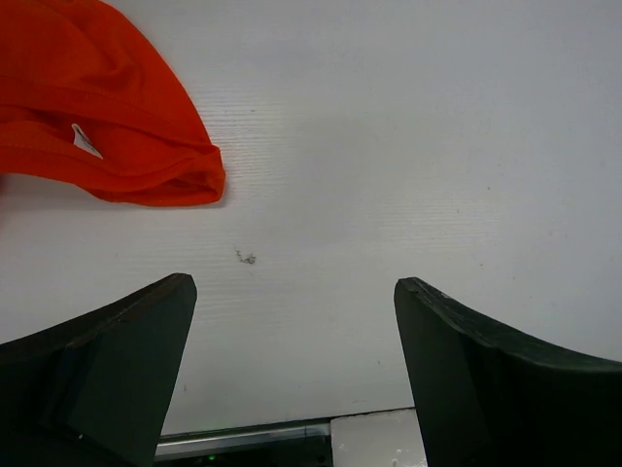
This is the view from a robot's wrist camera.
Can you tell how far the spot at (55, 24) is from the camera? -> It's roughly 0.28 metres from the lens.
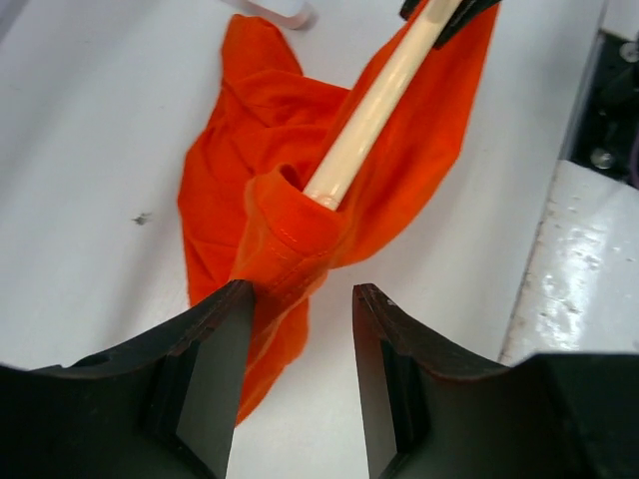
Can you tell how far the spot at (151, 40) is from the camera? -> It's roughly 0.49 metres from the lens.
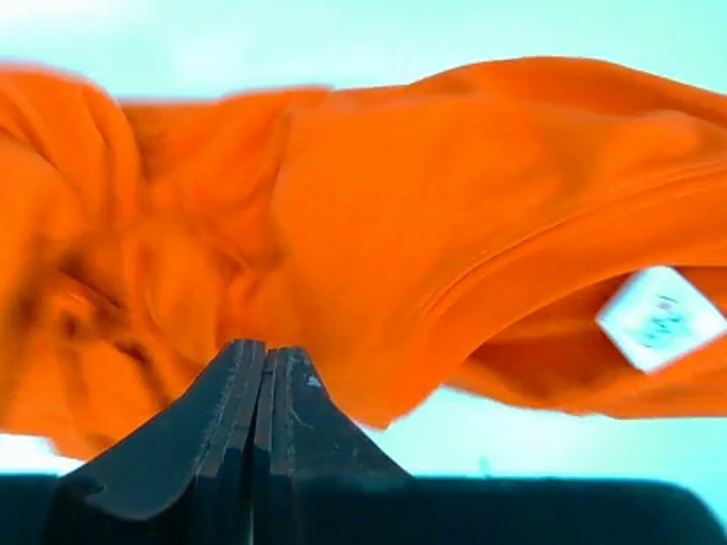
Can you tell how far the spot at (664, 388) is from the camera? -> It's roughly 0.21 metres from the lens.
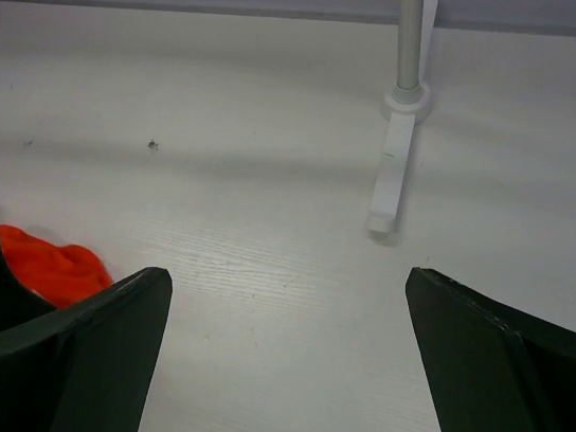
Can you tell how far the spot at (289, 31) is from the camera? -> It's roughly 0.62 metres from the lens.
